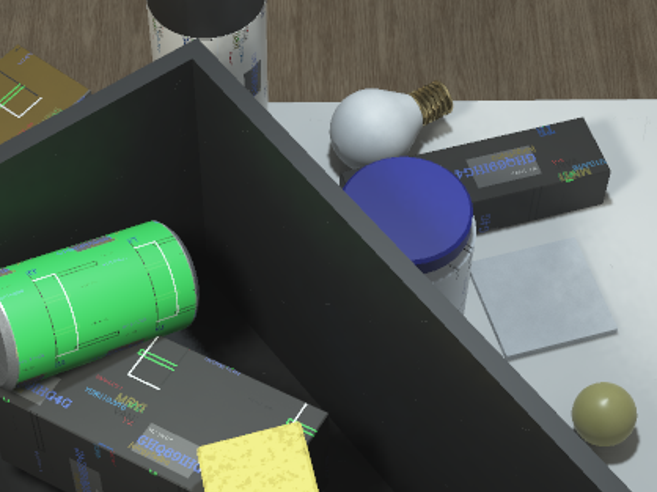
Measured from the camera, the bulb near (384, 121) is 1.1 m away.
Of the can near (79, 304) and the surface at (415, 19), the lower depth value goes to the can near (79, 304).
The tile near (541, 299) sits 1.1 m from the camera.
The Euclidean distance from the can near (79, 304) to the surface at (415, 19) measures 1.7 m.
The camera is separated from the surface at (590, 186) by 1.1 m.
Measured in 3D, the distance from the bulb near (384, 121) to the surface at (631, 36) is 1.5 m.
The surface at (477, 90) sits 2.5 m from the camera.
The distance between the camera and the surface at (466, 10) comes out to 2.6 m.
